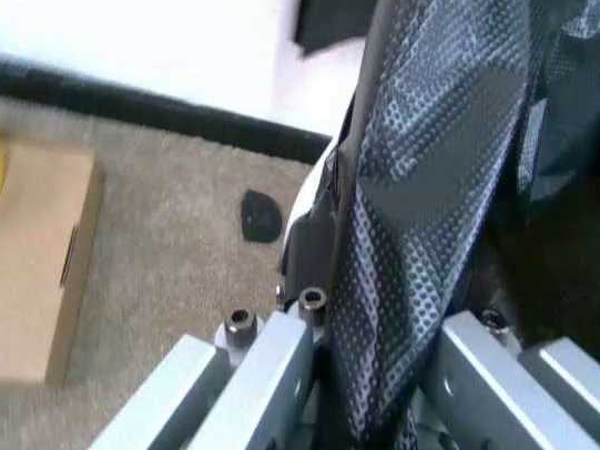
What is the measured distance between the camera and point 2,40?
15.54 inches

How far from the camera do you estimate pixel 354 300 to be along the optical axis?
0.078 m

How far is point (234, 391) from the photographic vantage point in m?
0.067

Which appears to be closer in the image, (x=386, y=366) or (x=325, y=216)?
(x=386, y=366)

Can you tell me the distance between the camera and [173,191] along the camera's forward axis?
48.3 centimetres

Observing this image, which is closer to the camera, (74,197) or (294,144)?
(74,197)

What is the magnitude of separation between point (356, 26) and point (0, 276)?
382 mm

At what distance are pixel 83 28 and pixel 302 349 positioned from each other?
423 mm

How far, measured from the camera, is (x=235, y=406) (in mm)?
64

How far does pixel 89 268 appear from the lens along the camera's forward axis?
0.420 m

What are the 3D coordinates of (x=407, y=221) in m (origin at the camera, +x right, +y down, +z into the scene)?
(0.023, -0.001, 0.076)

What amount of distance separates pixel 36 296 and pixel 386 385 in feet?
1.244

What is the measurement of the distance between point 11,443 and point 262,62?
386 mm

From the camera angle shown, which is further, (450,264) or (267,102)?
(267,102)

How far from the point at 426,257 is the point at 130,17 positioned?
40.2cm

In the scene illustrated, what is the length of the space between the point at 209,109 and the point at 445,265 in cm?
45.2

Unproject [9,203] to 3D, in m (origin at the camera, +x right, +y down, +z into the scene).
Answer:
(-0.291, -0.016, 0.365)

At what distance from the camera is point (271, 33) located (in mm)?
401

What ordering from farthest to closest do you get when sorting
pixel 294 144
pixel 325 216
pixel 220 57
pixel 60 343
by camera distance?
pixel 294 144
pixel 220 57
pixel 60 343
pixel 325 216

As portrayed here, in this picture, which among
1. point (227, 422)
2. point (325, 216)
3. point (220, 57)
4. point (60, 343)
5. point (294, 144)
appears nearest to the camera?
point (227, 422)

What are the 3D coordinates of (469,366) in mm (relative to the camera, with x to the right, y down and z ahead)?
(33, 21, 69)

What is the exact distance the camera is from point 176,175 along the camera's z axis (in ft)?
1.611

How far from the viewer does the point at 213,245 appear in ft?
1.559
